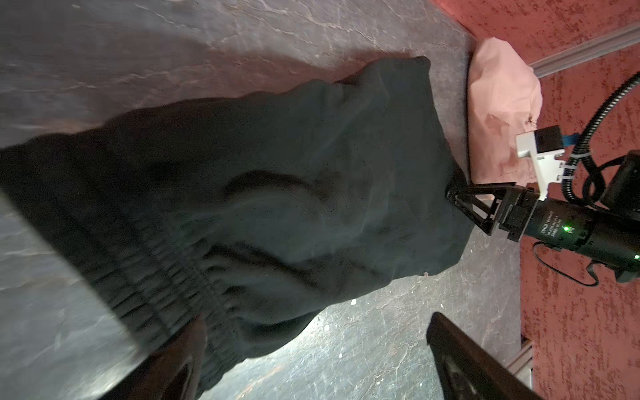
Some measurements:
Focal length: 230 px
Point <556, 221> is 5.9 inches above the table.
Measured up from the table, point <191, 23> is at 0.0 inches.
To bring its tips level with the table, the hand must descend 6.0 inches.
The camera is 9.2 inches above the table.
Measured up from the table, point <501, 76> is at 1.9 inches.
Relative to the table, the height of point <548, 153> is 5.7 inches.
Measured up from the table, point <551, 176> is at 5.7 inches.
